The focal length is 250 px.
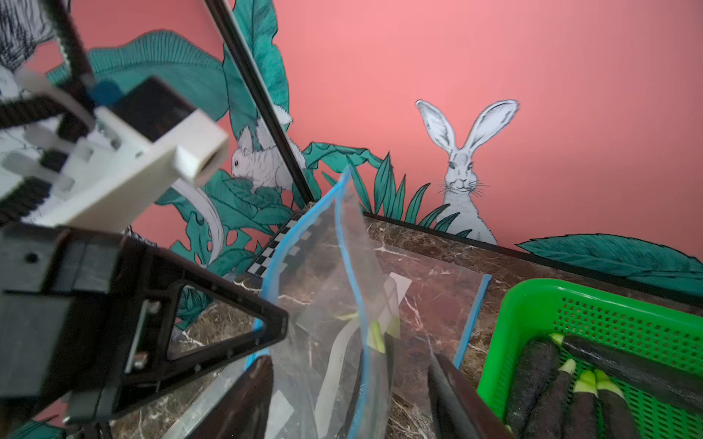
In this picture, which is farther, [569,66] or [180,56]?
[180,56]

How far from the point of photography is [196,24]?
1.842 ft

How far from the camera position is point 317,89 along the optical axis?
1.915ft

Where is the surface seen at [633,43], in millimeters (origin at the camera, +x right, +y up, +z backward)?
(320, 191, -276)

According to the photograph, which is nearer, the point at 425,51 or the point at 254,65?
the point at 425,51

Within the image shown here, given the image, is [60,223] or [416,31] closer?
[60,223]

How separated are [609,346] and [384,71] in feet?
1.750

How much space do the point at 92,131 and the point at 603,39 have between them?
0.478 meters

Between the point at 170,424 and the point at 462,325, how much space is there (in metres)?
0.589

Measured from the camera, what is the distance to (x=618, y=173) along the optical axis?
0.355 meters

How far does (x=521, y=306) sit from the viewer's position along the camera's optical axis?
1.166 feet

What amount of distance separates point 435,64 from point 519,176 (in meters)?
0.235

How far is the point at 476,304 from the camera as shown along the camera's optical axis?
458mm

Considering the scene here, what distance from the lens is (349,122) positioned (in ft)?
1.935

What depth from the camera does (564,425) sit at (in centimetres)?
30.1

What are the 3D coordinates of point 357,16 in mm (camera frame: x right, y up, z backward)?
(17, 344, -433)

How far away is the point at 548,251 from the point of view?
0.491 meters
